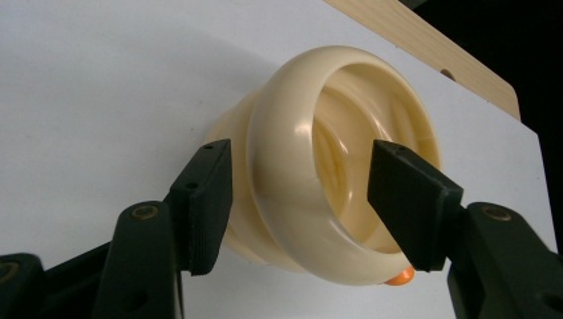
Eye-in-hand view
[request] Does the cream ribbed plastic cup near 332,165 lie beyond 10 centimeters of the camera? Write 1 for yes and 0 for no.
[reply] 1
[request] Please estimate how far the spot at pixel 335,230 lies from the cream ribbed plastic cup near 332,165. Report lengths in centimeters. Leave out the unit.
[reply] 8.4
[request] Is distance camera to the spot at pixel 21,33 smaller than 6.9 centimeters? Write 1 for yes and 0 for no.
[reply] 0
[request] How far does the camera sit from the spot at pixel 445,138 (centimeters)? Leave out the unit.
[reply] 33.5
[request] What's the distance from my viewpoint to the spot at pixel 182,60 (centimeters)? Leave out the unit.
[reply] 18.3
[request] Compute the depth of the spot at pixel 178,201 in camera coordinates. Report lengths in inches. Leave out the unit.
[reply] 2.8
